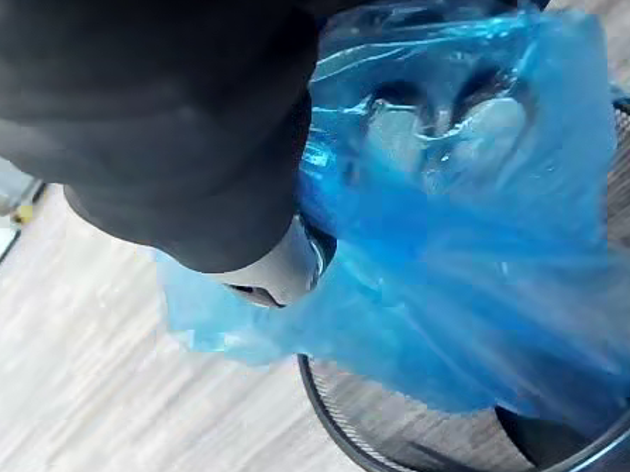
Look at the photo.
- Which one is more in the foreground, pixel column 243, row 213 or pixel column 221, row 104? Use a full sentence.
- In this photo, of pixel column 243, row 213 and pixel column 221, row 104, the one closer to the camera is pixel column 221, row 104.
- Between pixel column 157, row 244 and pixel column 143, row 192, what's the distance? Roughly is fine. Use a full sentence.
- The real-world distance between pixel column 157, row 244 and pixel column 143, row 192 is approximately 19 mm.
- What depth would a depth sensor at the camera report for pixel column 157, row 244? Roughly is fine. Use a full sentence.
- By my estimate, pixel column 157, row 244 is 78 mm from the camera.
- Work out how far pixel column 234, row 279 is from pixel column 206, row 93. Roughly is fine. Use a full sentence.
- In the real scene, pixel column 234, row 279 and pixel column 206, row 93 are separated by 50 mm, point to point.
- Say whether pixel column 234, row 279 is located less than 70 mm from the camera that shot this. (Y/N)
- N.
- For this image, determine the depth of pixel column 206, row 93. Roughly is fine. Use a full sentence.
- By my estimate, pixel column 206, row 93 is 51 mm from the camera.
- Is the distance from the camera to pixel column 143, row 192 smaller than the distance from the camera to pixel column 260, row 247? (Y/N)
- Y.
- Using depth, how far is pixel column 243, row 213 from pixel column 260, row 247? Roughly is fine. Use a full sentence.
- Measured in 3D, the distance from pixel column 243, row 213 to pixel column 260, row 247 is 12 mm.
